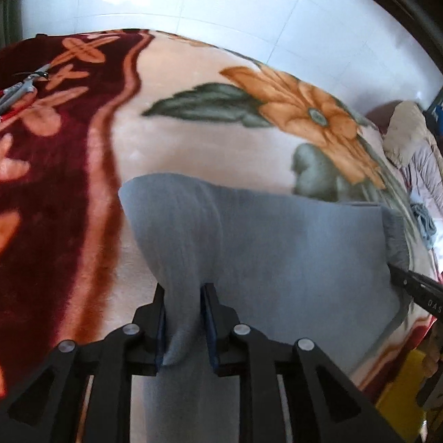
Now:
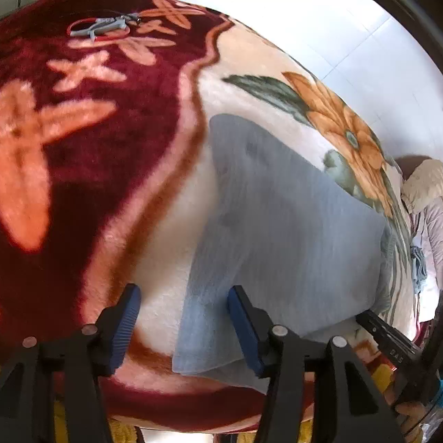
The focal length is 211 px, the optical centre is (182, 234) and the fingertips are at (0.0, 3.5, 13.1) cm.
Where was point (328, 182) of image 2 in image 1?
[301, 203]
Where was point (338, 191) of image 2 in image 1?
[317, 209]
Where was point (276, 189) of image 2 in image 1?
[227, 257]
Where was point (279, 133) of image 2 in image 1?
[226, 156]
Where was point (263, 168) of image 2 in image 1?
[203, 237]
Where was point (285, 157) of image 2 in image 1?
[231, 205]
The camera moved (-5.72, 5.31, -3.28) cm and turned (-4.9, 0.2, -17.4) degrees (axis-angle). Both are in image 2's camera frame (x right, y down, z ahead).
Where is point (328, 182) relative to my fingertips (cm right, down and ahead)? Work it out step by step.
In image 1: (301, 203)
Lens distortion: too large to triangulate
Depth ≈ 20.9 cm
Right of the camera ≈ 17.9 cm
Down from the camera ≈ -6.5 cm
Offset = (right, down, depth) - fingertips = (17.9, -6.5, 20.9) - (0.0, 3.5, 13.1) = (17.9, -10.0, 7.8) cm
If I closed now, would that point be between the fingertips? no
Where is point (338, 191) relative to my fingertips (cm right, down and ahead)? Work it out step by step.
In image 1: (317, 209)
Lens distortion: too large to triangulate
Depth ≈ 21.0 cm
Right of the camera ≈ 19.6 cm
Down from the camera ≈ -5.5 cm
Offset = (right, down, depth) - fingertips = (19.6, -5.5, 21.0) - (0.0, 3.5, 13.1) = (19.6, -9.0, 7.9) cm
If I closed now, would that point be between the fingertips? no
